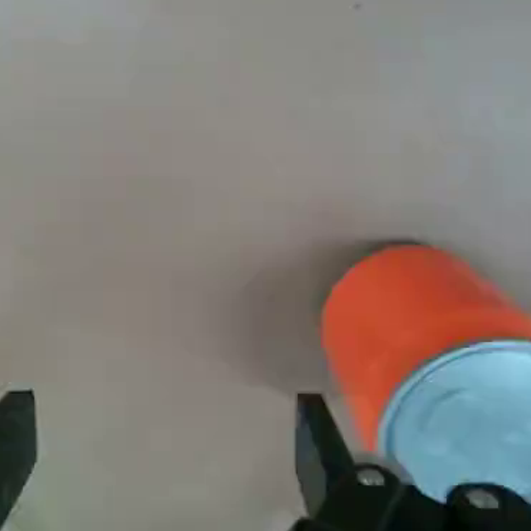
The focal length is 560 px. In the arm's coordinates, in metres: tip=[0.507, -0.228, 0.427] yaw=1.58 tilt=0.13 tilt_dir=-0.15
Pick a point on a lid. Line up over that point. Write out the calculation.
Lid: pixel (507, 414)
Going straight down, the gripper lands at: (204, 172)
Offset right in the picture ≈ 0.233 m
Offset up in the picture ≈ -0.152 m
Picture right, in the arm's axes = (cos(yaw), sin(yaw)) = (cos(1.58), sin(1.58)) = (-0.009, 1.000)
Picture up, in the arm's axes = (-sin(yaw), cos(yaw)) = (-1.000, -0.009)
Move = offset right × picture right + offset up × picture up = 0.233 × (-0.009, 1.000) + (-0.152) × (-1.000, -0.009) = (0.150, 0.234) m
New position = tip + move = (0.507, -0.228) + (0.150, 0.234) = (0.657, 0.006) m
Length of the move = √(0.150² + 0.234²) = 0.278 m
Lined up before the move (within 0.02 m)? 0.278 ≥ 0.02, so no
